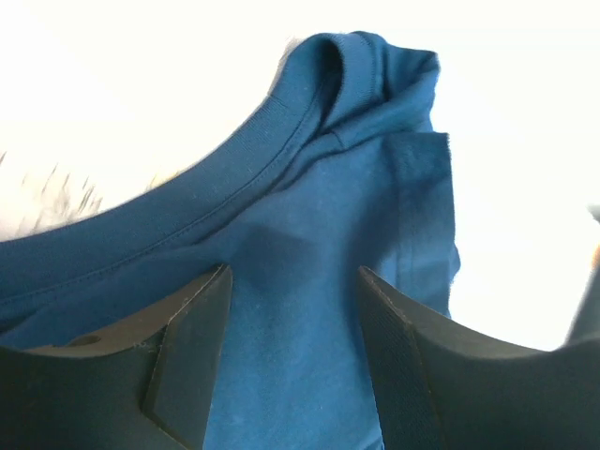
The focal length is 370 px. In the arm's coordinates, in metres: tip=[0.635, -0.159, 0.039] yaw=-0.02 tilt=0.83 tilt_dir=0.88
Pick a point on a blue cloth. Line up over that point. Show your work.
Blue cloth: pixel (332, 183)
Where the gripper would land: (289, 272)
Offset right in the picture ≈ 0.024 m
Offset up in the picture ≈ 0.034 m
Picture right, in the arm's axes = (cos(yaw), sin(yaw)) = (cos(-0.02), sin(-0.02)) = (1.000, -0.020)
Picture up, in the arm's axes = (-sin(yaw), cos(yaw)) = (0.020, 1.000)
Move = offset right · picture right + offset up · picture up = 0.024 · (1.000, -0.020) + 0.034 · (0.020, 1.000) = (0.025, 0.034) m
Target = tip + move = (0.635, -0.159) + (0.025, 0.034) = (0.660, -0.125) m
Length of the move = √(0.025² + 0.034²) = 0.042 m
Lined up already (within 0.02 m)? 0.042 ≥ 0.02, so no
